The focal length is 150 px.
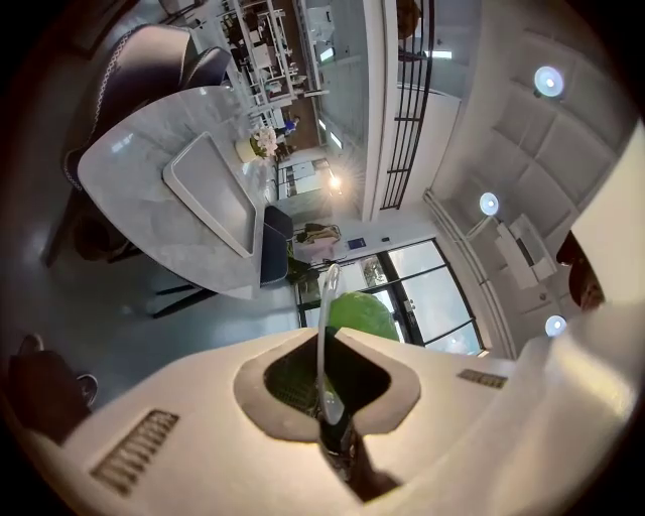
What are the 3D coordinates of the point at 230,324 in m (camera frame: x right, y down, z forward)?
(-0.745, 0.568, 1.083)

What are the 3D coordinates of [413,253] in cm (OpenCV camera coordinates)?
(245.3, -3.8, 369.2)

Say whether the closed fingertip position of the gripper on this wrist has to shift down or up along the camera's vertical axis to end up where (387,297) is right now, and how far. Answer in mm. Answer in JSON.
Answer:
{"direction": "down", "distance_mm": 990}

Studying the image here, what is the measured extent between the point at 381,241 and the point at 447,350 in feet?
10.450

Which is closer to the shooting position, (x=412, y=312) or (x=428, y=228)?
(x=412, y=312)

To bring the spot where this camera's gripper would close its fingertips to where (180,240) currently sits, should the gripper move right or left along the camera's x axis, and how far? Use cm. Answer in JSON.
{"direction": "left", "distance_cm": 28.3}

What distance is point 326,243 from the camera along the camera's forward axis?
377.5 cm

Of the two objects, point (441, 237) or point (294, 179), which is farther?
point (294, 179)

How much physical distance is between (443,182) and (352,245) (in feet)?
10.603

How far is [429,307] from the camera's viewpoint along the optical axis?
3.087 metres

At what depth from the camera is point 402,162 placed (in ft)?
10.084

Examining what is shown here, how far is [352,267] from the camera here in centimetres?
392.0

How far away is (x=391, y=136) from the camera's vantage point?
98.48 inches

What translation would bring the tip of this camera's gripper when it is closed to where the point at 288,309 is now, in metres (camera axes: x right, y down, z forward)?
(-0.535, 0.842, 2.260)

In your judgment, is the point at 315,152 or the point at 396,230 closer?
the point at 396,230

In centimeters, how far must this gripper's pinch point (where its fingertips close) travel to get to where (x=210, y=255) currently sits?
33.7

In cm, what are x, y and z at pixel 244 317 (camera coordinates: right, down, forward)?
(-71.9, 59.2, 128.4)

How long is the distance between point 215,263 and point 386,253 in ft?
13.188

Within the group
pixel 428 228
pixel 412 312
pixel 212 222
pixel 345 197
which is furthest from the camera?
pixel 345 197

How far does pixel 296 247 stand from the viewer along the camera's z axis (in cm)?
384.7

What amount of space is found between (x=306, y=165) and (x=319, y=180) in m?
1.084

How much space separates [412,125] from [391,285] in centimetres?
366.8

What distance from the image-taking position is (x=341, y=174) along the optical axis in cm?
503.6

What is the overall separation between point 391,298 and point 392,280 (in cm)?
44.9

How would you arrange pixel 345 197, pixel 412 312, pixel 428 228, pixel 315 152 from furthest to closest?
1. pixel 315 152
2. pixel 345 197
3. pixel 428 228
4. pixel 412 312

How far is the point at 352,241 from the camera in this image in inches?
153.71

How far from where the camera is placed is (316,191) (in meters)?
4.743
